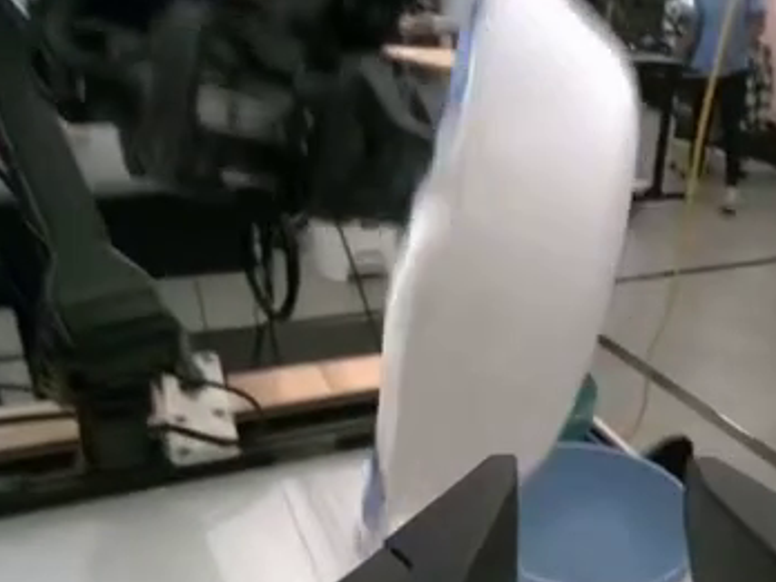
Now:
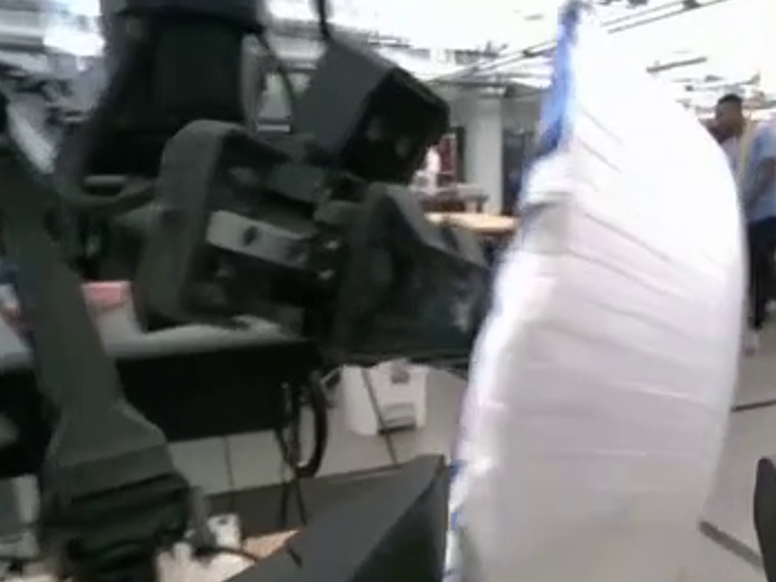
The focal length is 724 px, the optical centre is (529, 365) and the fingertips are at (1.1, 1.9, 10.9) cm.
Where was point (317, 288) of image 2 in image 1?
[295, 158]
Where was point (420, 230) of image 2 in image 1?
[390, 108]
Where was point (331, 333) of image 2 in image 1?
[308, 200]
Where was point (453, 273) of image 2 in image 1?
[421, 150]
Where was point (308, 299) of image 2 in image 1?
[287, 169]
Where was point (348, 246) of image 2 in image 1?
[324, 121]
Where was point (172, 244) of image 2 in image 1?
[165, 122]
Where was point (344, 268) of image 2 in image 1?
[320, 141]
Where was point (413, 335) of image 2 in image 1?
[383, 207]
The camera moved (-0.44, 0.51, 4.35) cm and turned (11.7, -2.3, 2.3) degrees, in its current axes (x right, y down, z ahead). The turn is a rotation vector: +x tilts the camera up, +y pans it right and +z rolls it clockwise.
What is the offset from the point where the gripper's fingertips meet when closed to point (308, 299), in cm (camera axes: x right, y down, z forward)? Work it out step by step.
Same point in image 1: (287, 169)
Lens distortion: small, but the shift is too small to rely on once the turn is undone
Depth by eye ≈ 25.3 cm
Right of the camera = (x − centre x) × depth / focal length = (308 − 529) × 25.3 / 724 = -7.7 cm
Down from the camera = (y − centre y) × depth / focal length = (299 − 365) × 25.3 / 724 = -2.3 cm
From the fingertips = (right, down, depth) − fingertips = (-7.7, -2.3, 25.3) − (1.1, 1.9, 10.9) = (-8.8, -4.2, 14.4) cm
Between the fingers? no
